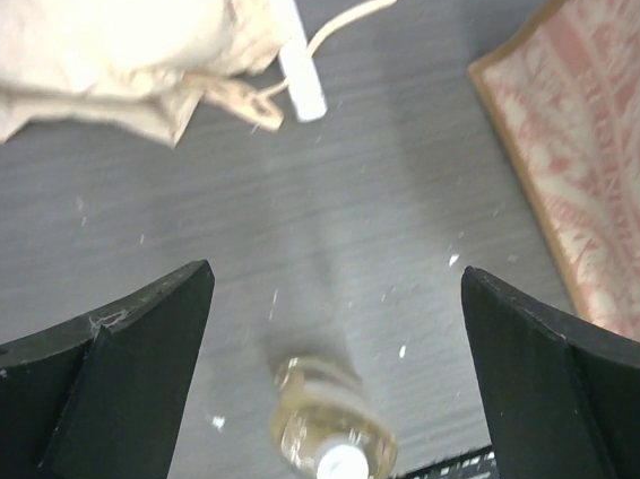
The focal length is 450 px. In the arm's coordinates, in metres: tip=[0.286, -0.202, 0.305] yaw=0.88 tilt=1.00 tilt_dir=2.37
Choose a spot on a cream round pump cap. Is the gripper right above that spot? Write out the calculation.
Cream round pump cap: at (344, 471)
Going straight down, the gripper lands at: (302, 271)
Error right in the picture ≈ 0.019 m
Error up in the picture ≈ -0.114 m
Picture right, in the arm's axes = (cos(yaw), sin(yaw)) = (cos(0.88), sin(0.88)) = (0.637, 0.771)
Picture up, in the arm's axes = (-sin(yaw), cos(yaw)) = (-0.771, 0.637)
Move = error right × picture right + error up × picture up = 0.019 × (0.637, 0.771) + (-0.114) × (-0.771, 0.637) = (0.100, -0.058) m
Goal = tip + move = (0.286, -0.202) + (0.100, -0.058) = (0.386, -0.260) m
Length of the move = √(0.100² + (-0.058)²) = 0.116 m
Lined up (within 0.02 m)? 0.116 ≥ 0.02, so no
